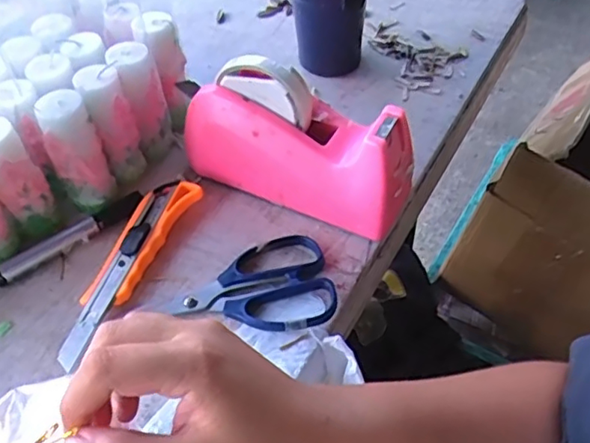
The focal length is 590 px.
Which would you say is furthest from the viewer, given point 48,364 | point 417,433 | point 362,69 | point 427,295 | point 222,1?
point 427,295

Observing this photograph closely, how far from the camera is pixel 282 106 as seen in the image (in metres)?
0.461

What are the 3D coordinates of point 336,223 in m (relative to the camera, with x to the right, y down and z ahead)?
(0.035, 0.002, 0.490)

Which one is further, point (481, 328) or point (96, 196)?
point (481, 328)

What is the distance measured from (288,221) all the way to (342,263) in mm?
62

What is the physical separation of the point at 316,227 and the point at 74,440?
283 millimetres

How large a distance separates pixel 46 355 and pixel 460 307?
738 millimetres

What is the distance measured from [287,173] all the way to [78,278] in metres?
0.188

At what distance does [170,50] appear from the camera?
0.526 meters

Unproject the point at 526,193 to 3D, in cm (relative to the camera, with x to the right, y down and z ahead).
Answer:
(28.8, -3.5, 72.9)

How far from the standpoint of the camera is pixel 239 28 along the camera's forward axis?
71.0 centimetres

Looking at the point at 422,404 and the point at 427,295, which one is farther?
the point at 427,295

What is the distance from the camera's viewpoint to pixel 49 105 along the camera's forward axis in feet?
1.465

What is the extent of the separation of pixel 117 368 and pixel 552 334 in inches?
29.73

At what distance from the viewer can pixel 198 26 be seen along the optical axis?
71.4 centimetres

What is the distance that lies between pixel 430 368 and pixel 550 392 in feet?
1.678

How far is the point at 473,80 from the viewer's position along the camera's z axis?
2.050ft

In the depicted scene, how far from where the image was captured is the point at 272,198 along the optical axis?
51.0 cm

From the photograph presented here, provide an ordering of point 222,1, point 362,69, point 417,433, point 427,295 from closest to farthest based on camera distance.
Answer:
point 417,433, point 362,69, point 222,1, point 427,295

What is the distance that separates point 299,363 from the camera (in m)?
0.417

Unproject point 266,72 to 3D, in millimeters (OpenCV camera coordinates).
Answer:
(-21, -114, 448)

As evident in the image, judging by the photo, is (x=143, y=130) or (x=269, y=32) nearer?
(x=143, y=130)

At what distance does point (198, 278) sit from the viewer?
1.530 ft
